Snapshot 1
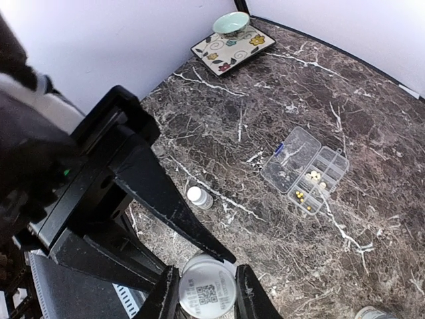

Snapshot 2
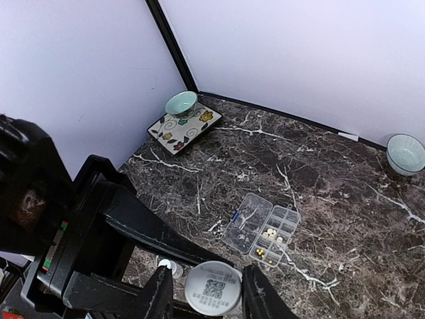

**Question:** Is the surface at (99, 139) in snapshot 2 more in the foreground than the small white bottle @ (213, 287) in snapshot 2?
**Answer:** nope

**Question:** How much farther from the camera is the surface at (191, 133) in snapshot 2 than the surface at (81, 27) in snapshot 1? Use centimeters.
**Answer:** 23.5 centimetres

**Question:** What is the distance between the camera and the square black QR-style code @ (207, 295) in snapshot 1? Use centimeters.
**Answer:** about 7.9 centimetres

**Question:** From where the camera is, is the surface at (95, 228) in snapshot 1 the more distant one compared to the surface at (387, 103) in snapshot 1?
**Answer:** nope

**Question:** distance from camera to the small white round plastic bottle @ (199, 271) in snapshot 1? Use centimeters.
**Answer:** about 8.7 centimetres

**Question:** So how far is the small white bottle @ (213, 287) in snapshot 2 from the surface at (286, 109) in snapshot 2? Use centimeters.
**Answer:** about 67.2 centimetres

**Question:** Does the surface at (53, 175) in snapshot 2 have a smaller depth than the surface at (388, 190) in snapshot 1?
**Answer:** yep

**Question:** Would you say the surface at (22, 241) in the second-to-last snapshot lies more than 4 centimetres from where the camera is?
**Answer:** yep

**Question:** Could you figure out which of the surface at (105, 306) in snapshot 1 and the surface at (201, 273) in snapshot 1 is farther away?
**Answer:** the surface at (105, 306) in snapshot 1

